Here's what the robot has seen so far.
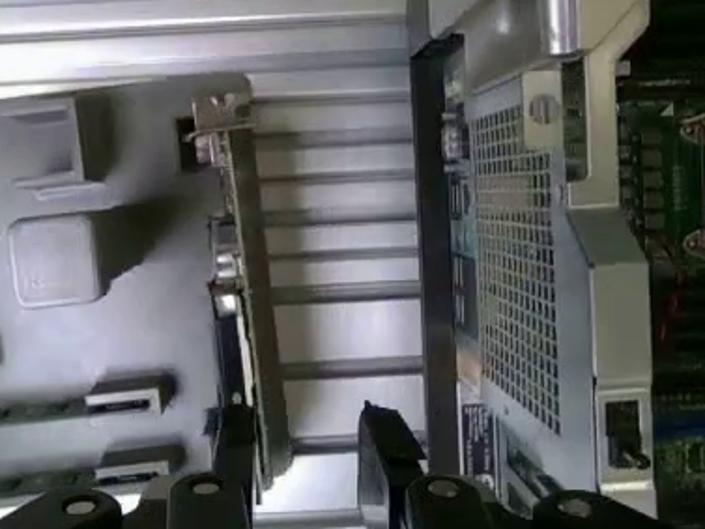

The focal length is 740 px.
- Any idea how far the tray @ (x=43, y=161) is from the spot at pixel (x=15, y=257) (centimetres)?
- Around 14.2 cm.
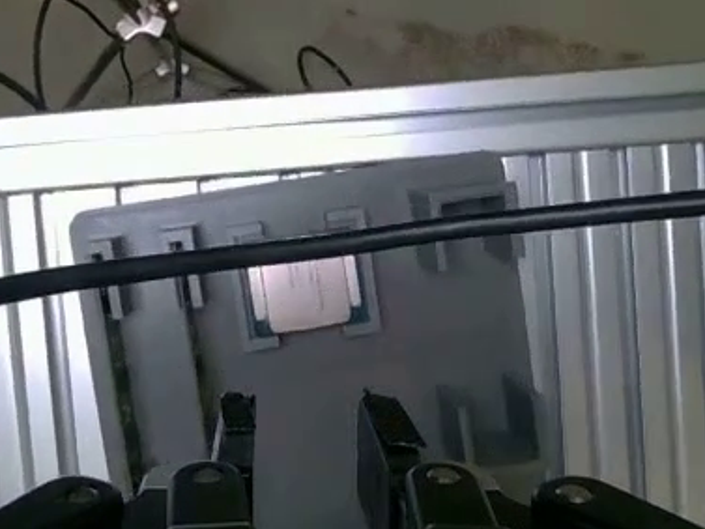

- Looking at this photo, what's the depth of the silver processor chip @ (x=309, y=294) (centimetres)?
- 33.6 cm, roughly.
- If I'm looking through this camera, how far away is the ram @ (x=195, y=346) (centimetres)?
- The depth is 34.3 cm.
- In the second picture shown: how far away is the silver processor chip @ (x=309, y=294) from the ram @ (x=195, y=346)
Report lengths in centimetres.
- My estimate is 6.0 cm.
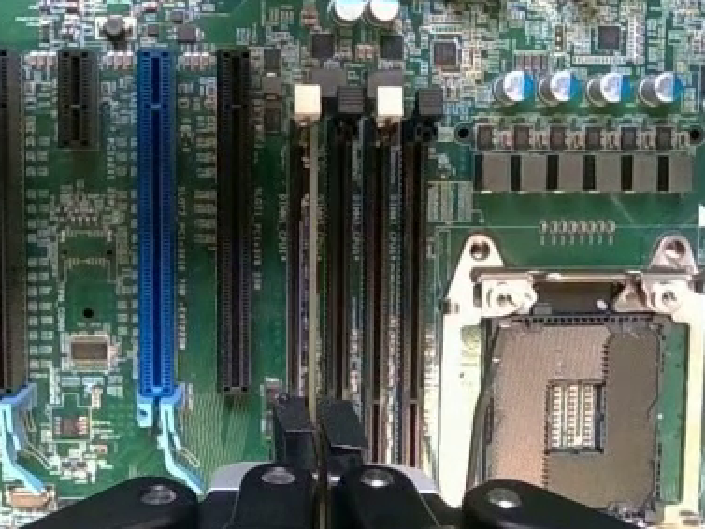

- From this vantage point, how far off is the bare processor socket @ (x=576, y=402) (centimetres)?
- The bare processor socket @ (x=576, y=402) sits about 22.0 cm away.
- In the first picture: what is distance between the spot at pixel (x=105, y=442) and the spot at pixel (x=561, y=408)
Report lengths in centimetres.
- They're about 22.8 cm apart.
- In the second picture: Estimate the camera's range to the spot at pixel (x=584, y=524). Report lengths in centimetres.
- 10.7 cm.
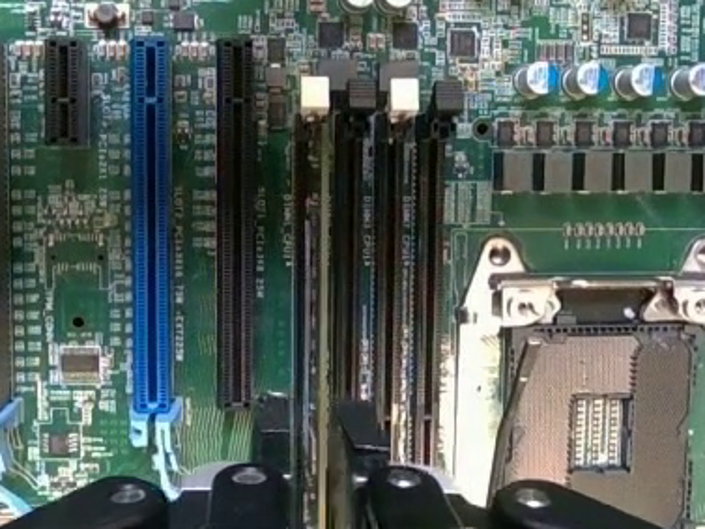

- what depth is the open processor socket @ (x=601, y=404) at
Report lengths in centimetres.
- Close to 20.6 cm.
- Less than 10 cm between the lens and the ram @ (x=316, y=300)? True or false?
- False.
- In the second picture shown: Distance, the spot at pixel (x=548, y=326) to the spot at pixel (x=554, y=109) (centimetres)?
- I'd say 10.6 cm.
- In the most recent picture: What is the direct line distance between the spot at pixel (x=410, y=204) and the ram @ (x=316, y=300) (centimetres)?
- Approximately 3.4 cm.
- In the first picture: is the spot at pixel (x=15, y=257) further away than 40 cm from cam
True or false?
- False.
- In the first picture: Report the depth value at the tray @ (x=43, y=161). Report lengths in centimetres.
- Roughly 34.9 cm.
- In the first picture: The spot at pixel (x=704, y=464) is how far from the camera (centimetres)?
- Close to 39.9 cm.
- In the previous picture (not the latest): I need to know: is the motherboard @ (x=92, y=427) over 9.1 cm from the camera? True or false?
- True.
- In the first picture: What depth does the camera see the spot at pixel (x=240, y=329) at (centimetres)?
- It's 29.8 cm away.
